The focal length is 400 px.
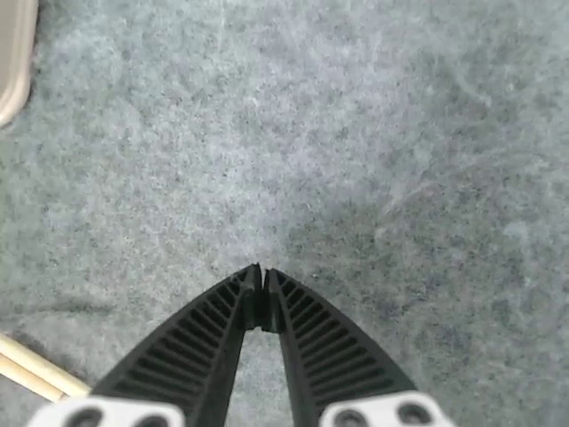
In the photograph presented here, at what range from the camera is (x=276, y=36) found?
15.8 centimetres

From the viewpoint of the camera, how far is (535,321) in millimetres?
135

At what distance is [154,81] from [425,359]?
0.482 ft

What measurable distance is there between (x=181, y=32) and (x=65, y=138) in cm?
6.4

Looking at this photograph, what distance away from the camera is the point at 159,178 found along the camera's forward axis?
0.517 feet

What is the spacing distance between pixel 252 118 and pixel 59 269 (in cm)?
9.7

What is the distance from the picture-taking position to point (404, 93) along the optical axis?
149 millimetres

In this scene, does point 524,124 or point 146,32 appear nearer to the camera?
point 524,124

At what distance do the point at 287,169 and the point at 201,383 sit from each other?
0.089 m

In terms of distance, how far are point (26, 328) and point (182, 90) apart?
0.364 ft

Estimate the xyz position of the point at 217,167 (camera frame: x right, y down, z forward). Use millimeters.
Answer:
(-29, -18, 155)

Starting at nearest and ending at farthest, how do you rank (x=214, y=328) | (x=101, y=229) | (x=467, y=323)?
(x=214, y=328) < (x=467, y=323) < (x=101, y=229)

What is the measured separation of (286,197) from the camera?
0.151 metres

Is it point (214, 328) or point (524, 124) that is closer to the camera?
point (214, 328)

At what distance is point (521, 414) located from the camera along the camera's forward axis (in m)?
0.133

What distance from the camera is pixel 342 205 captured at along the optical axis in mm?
148

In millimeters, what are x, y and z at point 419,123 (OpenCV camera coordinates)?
(46, -34, 148)

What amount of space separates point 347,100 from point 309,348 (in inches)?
3.82

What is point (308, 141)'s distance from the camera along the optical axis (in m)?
0.152

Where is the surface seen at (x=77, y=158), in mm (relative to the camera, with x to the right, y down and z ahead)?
(-87, -23, 162)

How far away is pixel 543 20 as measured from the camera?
14.6 cm

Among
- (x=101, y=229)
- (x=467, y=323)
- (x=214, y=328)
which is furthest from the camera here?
(x=101, y=229)
